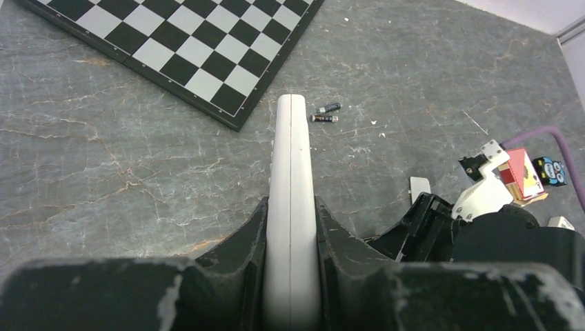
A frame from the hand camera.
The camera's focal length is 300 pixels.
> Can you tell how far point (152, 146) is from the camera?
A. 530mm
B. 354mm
B
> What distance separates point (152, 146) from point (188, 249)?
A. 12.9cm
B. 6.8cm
A
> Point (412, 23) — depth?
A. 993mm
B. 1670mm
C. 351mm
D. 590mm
D
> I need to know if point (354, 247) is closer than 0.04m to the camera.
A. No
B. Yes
A
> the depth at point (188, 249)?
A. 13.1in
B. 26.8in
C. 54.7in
A
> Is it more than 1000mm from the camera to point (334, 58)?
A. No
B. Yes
A
